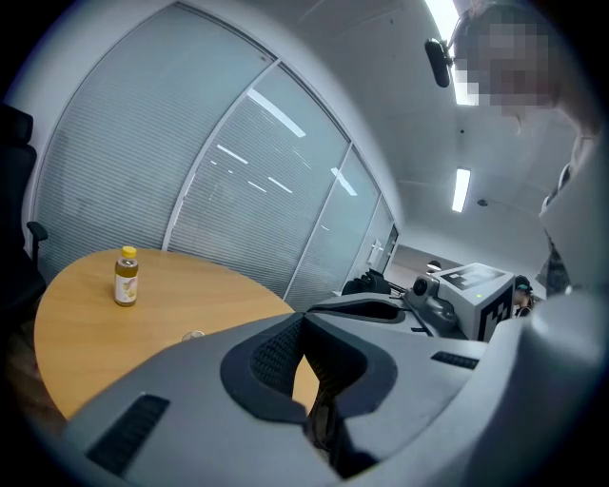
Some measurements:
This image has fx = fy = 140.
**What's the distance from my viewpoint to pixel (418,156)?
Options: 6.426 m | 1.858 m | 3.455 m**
1.858 m

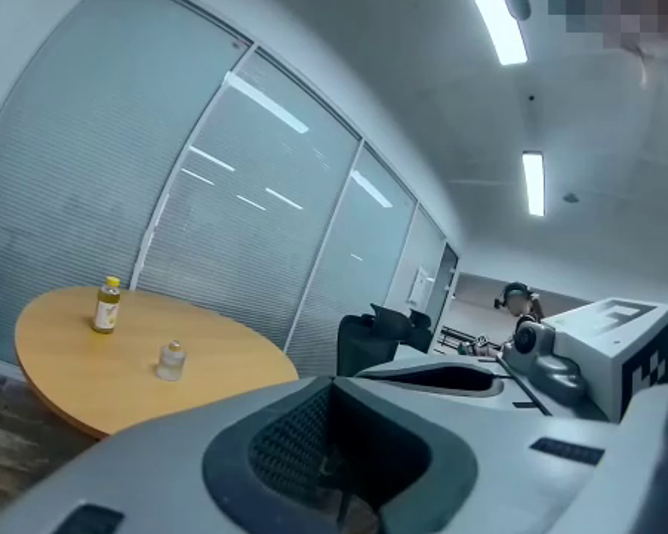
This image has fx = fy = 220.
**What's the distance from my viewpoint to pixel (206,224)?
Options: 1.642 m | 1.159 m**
1.159 m

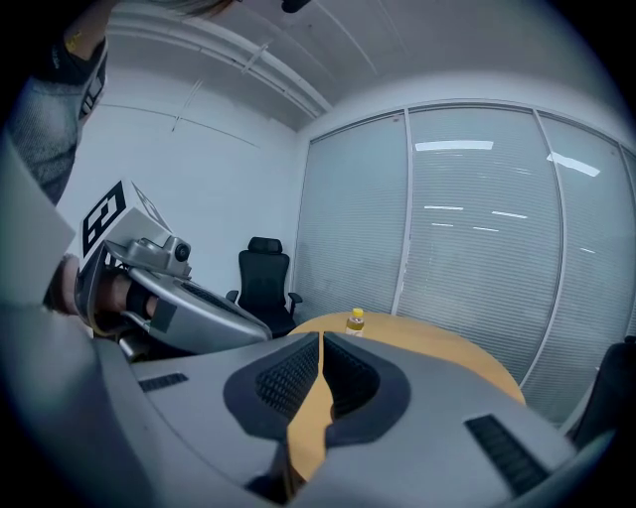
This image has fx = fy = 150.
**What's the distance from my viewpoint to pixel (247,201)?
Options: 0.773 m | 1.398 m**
1.398 m

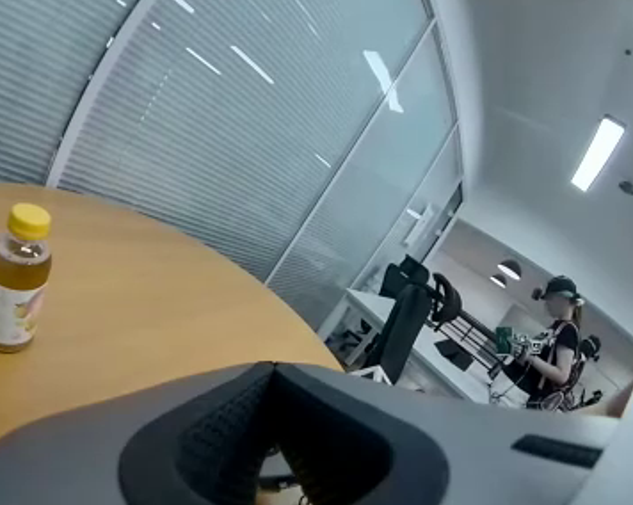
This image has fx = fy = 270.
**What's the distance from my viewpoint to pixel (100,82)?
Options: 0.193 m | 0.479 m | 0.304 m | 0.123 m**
0.479 m

